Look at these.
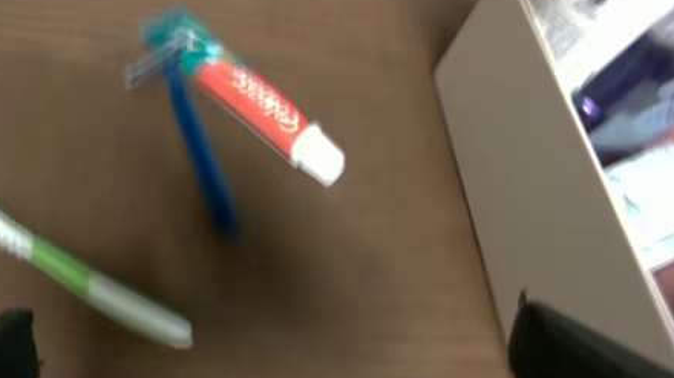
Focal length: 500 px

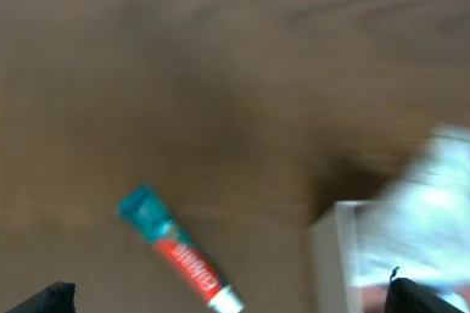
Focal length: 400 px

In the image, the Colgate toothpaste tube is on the left.
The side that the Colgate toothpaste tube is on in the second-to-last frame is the left.
